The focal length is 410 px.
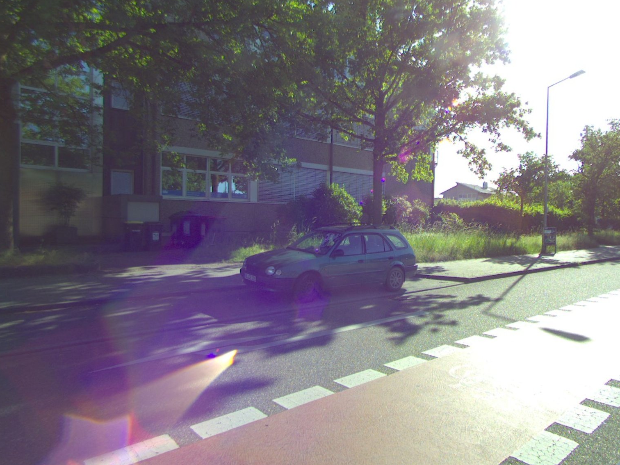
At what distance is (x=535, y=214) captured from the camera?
28.4 metres

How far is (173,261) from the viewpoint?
11922 millimetres

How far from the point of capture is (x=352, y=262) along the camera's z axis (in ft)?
27.5

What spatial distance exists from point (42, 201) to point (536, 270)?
60.3 ft

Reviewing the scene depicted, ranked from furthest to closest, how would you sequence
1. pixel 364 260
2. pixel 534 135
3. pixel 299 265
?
pixel 534 135
pixel 364 260
pixel 299 265

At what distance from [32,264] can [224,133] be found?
204 inches

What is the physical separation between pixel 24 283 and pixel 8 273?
78cm

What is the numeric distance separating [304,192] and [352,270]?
1610 cm

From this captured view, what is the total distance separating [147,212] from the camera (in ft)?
51.4

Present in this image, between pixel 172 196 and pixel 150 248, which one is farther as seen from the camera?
pixel 172 196

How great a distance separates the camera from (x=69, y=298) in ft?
23.6

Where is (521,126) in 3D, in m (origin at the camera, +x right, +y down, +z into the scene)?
(8.86, -4.25, 16.43)

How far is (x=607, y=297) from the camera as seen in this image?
809cm

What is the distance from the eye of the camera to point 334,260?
26.6 feet

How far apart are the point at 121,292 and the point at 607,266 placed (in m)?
15.9

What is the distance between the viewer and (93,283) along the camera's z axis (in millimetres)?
8419

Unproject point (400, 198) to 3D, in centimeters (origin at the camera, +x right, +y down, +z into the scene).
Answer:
(562, -204, 2499)

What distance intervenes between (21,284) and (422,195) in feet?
88.8

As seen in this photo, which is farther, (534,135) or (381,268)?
(534,135)

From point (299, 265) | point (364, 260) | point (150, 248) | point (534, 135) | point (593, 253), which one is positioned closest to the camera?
point (299, 265)

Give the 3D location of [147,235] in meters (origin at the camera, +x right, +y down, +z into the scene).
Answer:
(-5.90, 0.09, 15.30)

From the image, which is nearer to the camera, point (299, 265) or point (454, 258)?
point (299, 265)

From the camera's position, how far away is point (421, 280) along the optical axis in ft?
34.5
